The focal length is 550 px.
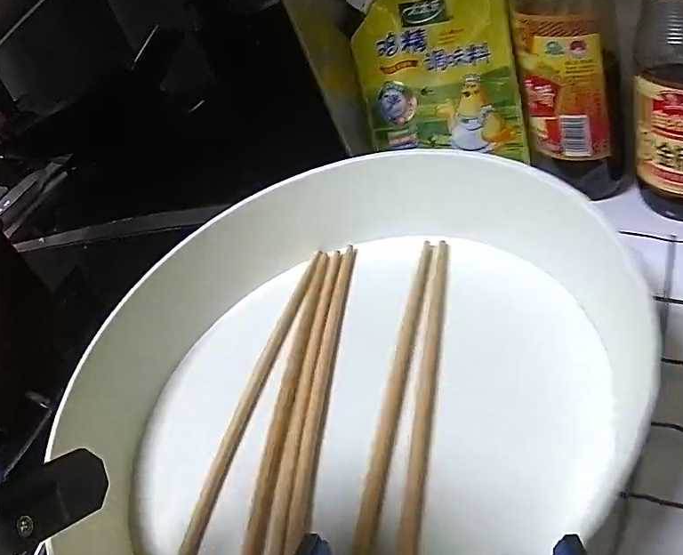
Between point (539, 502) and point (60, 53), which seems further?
point (60, 53)

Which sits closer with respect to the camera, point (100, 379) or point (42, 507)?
point (42, 507)

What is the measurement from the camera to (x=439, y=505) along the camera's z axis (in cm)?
20.5

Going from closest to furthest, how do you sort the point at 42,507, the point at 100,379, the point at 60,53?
the point at 42,507, the point at 100,379, the point at 60,53

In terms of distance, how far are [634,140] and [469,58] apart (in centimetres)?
13.1

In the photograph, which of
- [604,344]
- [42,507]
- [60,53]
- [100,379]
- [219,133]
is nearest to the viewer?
[42,507]

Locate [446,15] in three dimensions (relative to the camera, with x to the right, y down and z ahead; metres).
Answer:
(0.067, -0.202, 0.376)

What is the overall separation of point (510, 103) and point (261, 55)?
0.21 meters

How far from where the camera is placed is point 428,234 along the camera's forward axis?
33.2 cm

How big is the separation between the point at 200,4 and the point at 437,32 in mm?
208

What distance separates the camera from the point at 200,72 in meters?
0.49

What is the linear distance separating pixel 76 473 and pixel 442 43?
370 millimetres

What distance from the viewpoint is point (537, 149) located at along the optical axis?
0.36 metres

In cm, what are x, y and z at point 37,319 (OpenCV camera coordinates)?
(-23.8, 1.7, 38.2)

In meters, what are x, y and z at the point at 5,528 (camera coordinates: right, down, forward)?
(-0.086, 0.053, 0.107)

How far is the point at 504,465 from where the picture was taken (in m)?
0.21

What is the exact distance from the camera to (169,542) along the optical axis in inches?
9.58

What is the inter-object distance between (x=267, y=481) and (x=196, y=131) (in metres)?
0.39

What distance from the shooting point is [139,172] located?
60.7 cm

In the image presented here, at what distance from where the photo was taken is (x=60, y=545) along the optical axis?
20.3 cm

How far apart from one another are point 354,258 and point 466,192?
0.276 feet

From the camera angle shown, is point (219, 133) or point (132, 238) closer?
point (219, 133)

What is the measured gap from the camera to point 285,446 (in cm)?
25.5
